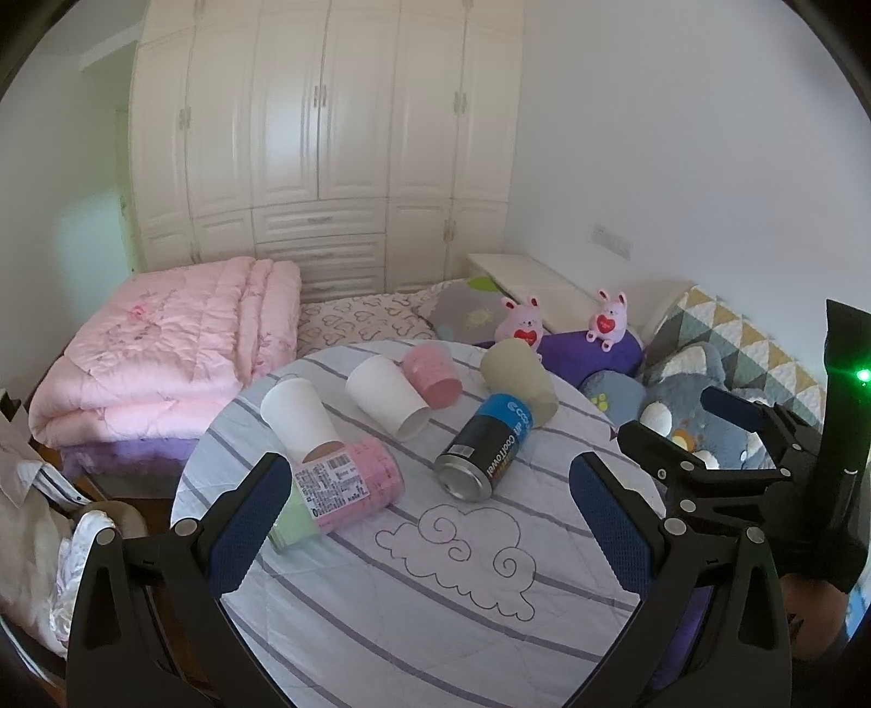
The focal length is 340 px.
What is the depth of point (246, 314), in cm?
99.3
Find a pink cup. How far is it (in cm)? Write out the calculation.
Location: (433, 375)
Opposite edges: (417, 346), (447, 406)
Apparent size = √((447 − 417)² + (406 − 346)²) = 67 px
Real size ≈ 8.6 cm
Depth = focal length × real size ÷ apparent size = 340 × 8.6 ÷ 67 = 43.6 cm
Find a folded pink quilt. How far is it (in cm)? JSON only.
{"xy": [158, 348], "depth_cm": 72.2}
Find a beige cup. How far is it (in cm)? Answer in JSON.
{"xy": [520, 380], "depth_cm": 38.7}
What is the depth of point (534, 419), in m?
0.384
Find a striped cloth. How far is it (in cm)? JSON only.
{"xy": [436, 599], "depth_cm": 22.6}
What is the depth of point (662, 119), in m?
0.789
